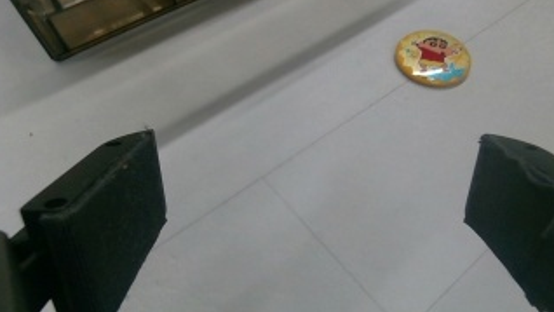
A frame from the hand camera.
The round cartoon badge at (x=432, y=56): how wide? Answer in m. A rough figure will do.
Roughly 0.04 meters.
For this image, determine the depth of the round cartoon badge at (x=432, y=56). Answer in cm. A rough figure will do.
Roughly 22 centimeters.
